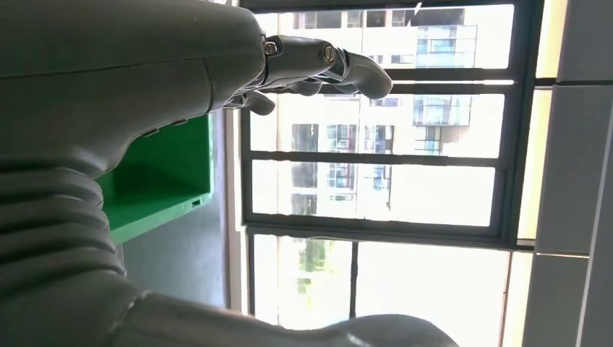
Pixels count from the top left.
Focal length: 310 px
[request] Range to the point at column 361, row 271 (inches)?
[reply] 100.0
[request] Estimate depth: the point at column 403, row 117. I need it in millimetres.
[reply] 2355
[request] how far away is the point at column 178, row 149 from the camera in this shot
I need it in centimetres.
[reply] 43.9
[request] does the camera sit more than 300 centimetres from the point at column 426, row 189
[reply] no
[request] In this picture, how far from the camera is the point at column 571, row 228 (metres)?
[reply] 2.038
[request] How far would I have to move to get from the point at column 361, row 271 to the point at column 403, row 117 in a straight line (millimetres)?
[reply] 1272
